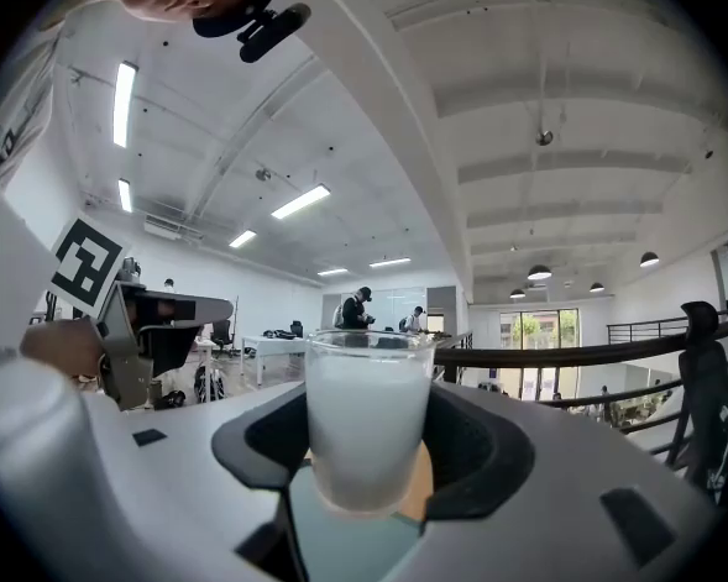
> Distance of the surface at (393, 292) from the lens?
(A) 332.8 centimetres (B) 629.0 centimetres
(B) 629.0 centimetres
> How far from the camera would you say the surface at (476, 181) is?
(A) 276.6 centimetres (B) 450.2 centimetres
(A) 276.6 centimetres
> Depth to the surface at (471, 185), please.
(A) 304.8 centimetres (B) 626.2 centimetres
(A) 304.8 centimetres
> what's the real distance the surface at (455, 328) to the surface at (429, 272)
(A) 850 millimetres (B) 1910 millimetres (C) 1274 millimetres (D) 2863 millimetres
(B) 1910 millimetres
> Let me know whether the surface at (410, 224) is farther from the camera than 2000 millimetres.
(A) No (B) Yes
(B) Yes
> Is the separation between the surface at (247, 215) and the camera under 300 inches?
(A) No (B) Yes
(B) Yes
